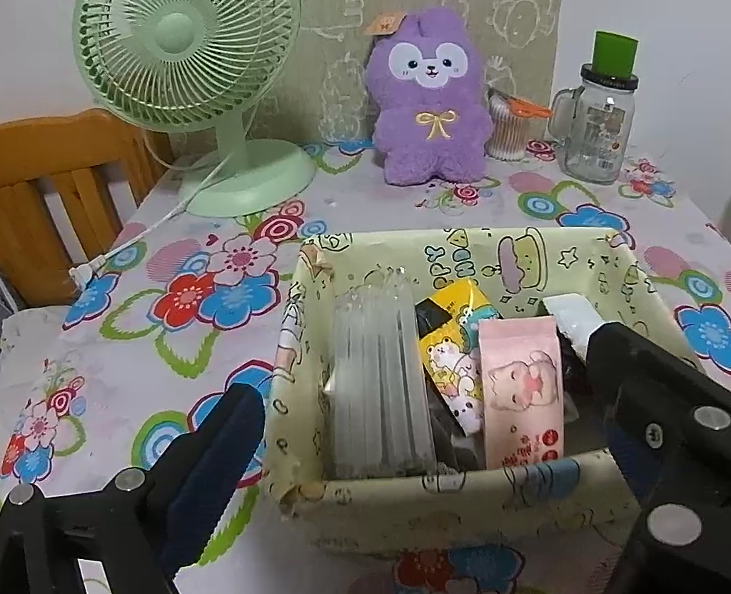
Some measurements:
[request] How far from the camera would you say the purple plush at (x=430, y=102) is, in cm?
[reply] 43.7 cm
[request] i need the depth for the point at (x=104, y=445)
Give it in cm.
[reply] 26.0 cm
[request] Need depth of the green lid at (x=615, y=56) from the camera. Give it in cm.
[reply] 37.4 cm
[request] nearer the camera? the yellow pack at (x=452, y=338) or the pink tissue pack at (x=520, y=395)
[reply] The pink tissue pack
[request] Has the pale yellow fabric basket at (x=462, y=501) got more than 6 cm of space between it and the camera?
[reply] Yes
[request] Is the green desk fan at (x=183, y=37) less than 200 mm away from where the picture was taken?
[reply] No
